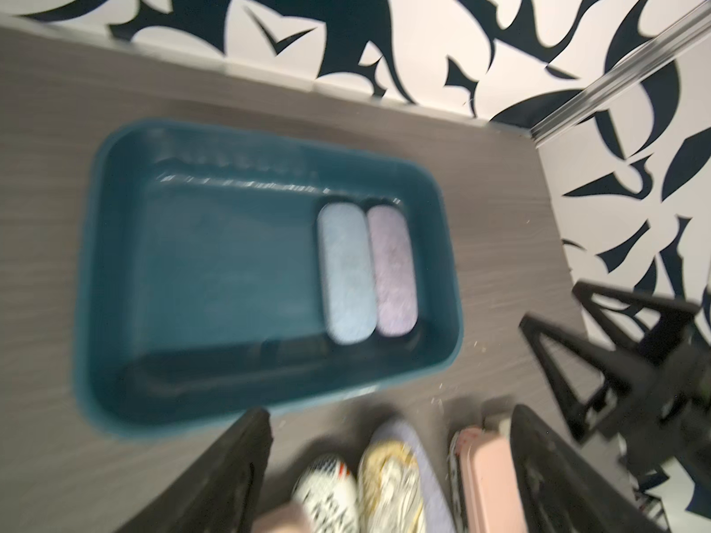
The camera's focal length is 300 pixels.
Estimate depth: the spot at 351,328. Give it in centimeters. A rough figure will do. 33
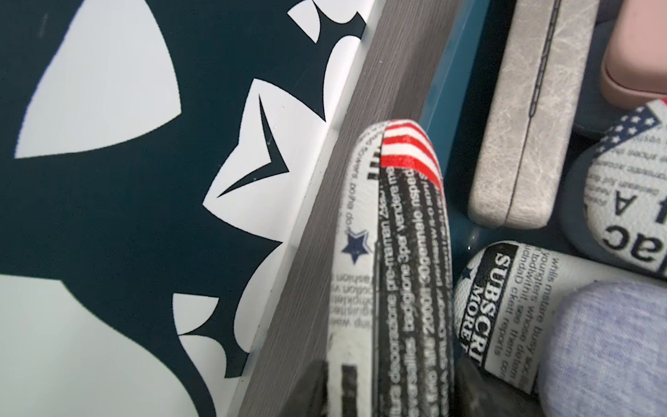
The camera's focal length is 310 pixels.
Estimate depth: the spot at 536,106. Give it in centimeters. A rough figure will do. 11
